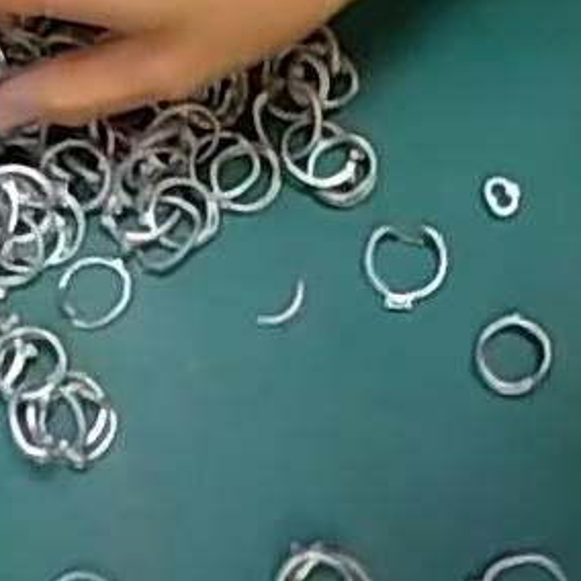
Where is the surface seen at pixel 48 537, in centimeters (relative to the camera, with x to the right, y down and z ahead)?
(-6.3, 6.4, 33.4)

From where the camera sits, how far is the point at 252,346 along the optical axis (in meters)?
0.348

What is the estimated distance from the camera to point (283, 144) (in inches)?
14.20

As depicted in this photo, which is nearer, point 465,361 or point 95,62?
point 95,62

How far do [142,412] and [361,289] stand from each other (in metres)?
0.067

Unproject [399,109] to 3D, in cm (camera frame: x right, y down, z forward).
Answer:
(3.1, -5.0, 36.1)

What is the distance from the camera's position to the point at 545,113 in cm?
36.4

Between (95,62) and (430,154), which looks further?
(430,154)

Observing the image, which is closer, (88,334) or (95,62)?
(95,62)

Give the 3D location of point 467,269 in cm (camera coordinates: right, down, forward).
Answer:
(4.8, -0.6, 34.7)

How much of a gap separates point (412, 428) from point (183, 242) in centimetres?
8.1

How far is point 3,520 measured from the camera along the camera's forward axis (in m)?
0.336

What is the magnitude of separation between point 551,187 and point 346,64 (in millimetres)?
67

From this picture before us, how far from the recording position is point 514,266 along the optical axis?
1.135 feet

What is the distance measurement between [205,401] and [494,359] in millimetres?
77

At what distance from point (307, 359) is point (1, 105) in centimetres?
10.3

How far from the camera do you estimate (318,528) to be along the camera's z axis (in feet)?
1.091

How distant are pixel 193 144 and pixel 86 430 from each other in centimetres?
8.3

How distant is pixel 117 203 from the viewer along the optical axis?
0.354 meters

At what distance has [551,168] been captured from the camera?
1.172ft

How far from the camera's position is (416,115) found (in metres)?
0.361
